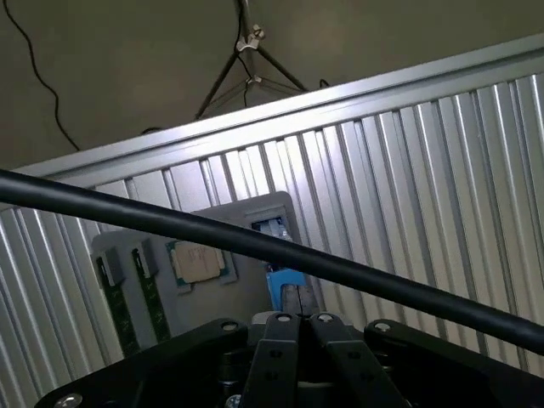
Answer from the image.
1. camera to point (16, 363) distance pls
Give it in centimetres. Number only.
36
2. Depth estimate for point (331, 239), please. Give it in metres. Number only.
0.35
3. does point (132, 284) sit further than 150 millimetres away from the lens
yes
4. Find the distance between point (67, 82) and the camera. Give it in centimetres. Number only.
114
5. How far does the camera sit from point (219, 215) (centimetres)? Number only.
33
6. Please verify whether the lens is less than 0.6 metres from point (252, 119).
yes
